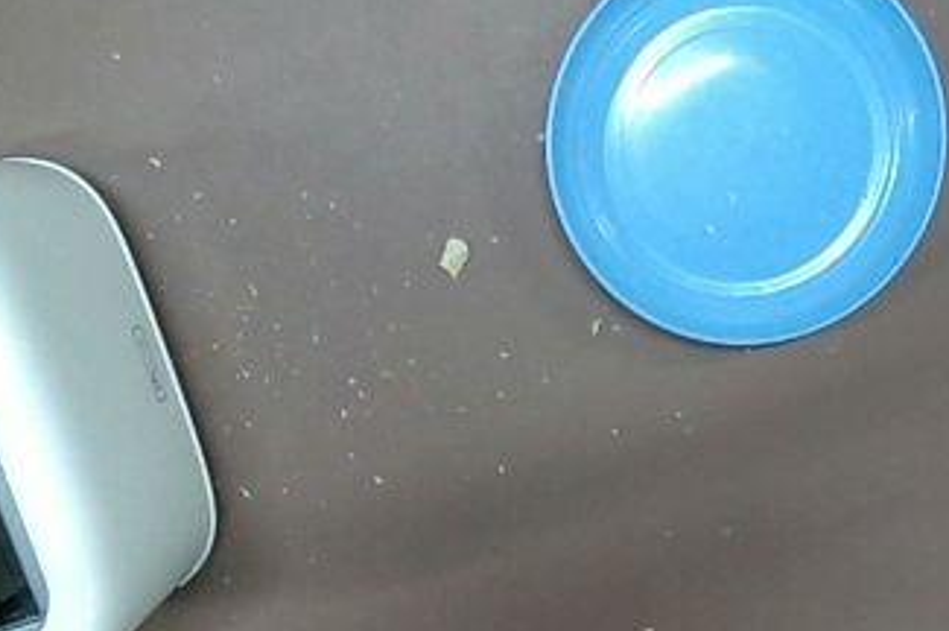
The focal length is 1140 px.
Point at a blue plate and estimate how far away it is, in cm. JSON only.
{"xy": [748, 138], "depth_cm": 56.9}
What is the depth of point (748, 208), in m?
0.57
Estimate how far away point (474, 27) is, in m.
0.57
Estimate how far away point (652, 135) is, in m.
0.57
